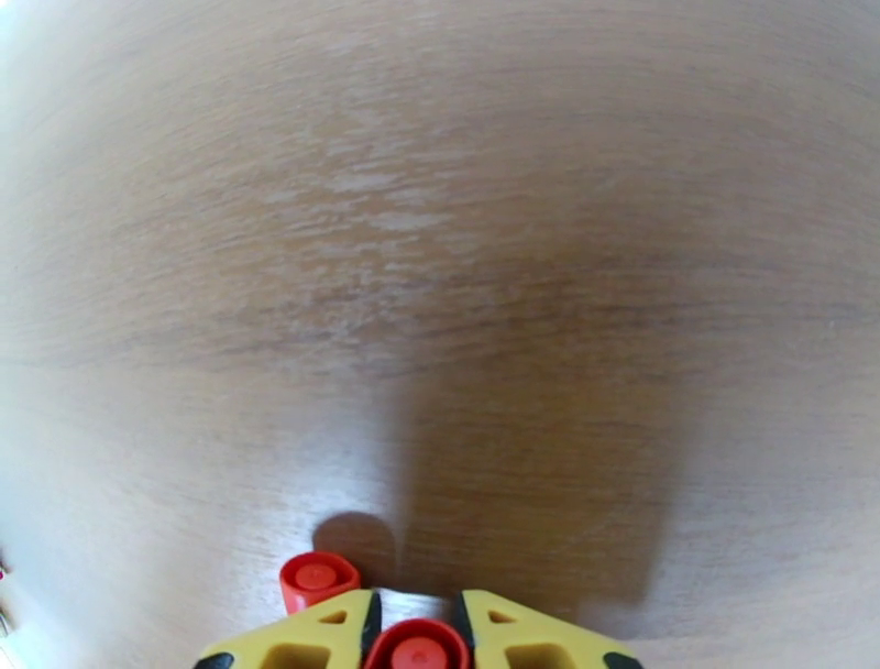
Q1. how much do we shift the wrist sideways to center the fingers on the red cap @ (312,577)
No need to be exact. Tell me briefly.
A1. Measured left/right from the fingertips, the red cap @ (312,577) sits 3cm to the left.

